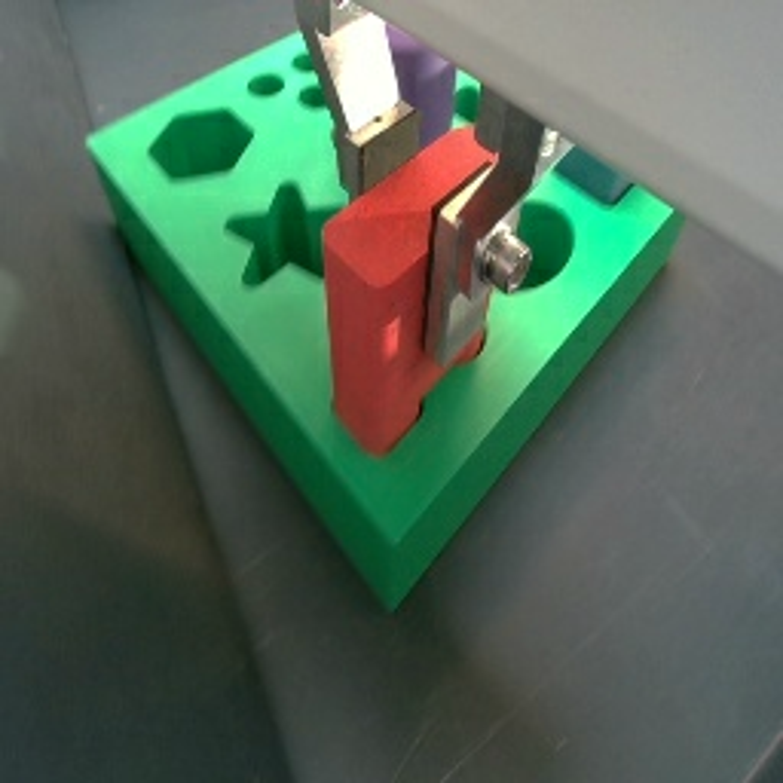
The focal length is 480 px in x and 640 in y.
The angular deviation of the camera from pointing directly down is 38 deg.
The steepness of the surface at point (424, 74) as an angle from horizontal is 75 deg.
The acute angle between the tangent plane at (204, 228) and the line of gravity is 90 deg.
